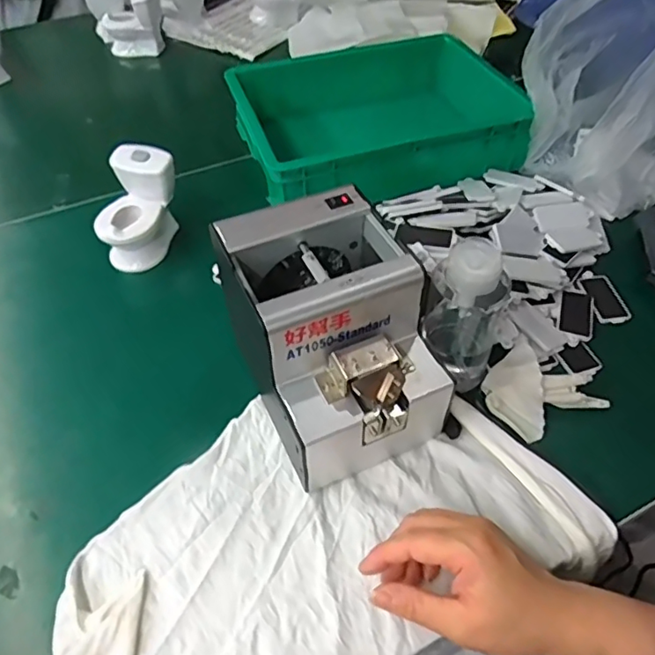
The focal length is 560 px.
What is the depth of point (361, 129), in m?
0.683
